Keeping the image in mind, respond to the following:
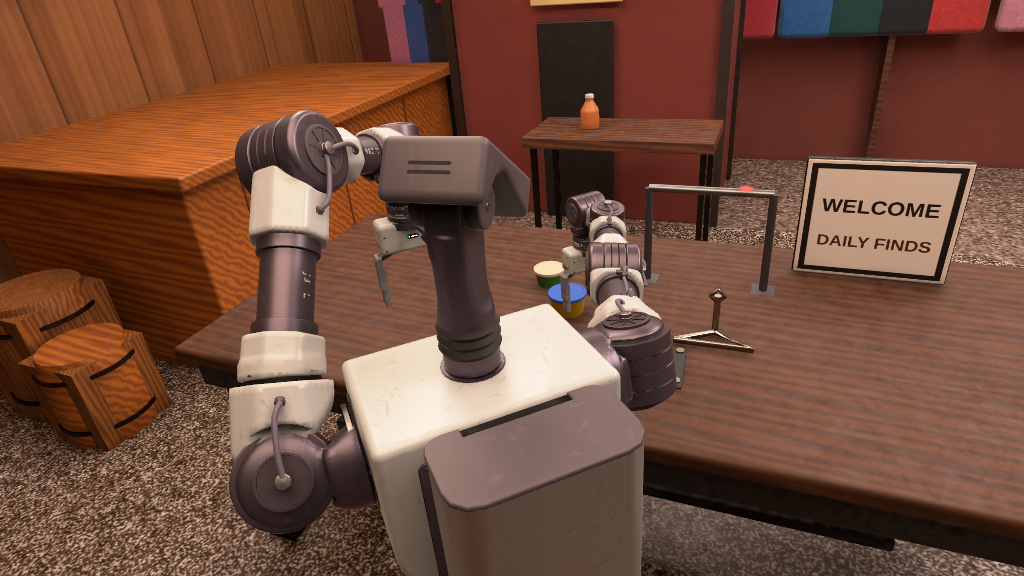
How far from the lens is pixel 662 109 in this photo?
3.809 metres

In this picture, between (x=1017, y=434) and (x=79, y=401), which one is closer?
(x=1017, y=434)

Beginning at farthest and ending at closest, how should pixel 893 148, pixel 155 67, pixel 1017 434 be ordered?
pixel 893 148 > pixel 155 67 > pixel 1017 434

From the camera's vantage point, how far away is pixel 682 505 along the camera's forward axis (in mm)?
2097

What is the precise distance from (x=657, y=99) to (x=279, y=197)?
11.367 ft

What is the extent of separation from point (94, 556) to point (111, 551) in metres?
0.052

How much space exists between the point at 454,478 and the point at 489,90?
12.963 feet

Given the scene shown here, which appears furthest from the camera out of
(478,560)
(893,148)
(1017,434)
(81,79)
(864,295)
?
(893,148)

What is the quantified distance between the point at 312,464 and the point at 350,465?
3.7 cm

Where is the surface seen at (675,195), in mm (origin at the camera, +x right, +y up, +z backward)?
(1043, 590, -4032)

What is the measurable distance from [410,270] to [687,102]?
7.911 ft

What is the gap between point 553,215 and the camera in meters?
4.389

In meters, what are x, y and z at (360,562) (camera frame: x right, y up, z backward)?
(-0.480, -0.871, -2.003)

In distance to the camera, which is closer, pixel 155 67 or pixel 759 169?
pixel 155 67

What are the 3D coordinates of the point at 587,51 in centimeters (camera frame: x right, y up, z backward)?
(45.1, 141.3, -377.4)

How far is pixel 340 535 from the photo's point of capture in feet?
6.902

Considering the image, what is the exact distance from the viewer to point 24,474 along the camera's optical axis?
2.495 m

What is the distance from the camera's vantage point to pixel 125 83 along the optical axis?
12.679ft

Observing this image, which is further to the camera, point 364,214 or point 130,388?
point 364,214

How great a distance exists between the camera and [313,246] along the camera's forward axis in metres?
0.699

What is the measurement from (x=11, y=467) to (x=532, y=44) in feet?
11.103

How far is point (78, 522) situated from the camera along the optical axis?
2.250 m

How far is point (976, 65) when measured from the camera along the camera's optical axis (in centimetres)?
426.8
